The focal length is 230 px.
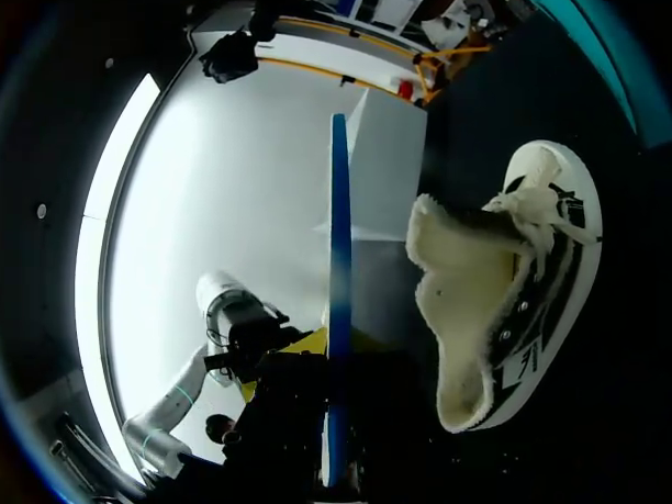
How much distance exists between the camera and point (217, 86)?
146.4 centimetres

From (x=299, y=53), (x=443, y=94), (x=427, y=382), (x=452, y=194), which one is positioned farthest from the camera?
(x=299, y=53)

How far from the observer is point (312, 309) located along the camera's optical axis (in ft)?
5.30

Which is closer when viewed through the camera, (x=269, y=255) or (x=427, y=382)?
(x=427, y=382)

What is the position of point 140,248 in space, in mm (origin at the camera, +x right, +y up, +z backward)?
(-1554, 15, -1352)

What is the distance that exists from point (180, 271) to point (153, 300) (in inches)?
14.74

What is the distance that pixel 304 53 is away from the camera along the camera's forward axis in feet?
5.07

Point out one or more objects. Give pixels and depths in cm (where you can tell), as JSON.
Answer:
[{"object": "shoe", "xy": [525, 304], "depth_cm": 9.4}, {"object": "insole", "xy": [338, 261]}]

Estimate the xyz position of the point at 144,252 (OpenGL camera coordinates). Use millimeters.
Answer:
(-1502, -11, -1360)

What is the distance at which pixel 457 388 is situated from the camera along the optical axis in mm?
159

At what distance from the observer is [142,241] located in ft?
4.45

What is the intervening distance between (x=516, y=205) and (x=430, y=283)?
0.282 feet

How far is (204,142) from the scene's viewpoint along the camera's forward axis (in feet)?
4.77

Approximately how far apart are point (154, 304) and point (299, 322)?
1180 mm

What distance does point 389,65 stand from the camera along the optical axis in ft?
5.17

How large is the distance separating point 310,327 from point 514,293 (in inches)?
64.25

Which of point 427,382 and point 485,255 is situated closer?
point 485,255

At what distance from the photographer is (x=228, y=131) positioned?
149.0cm
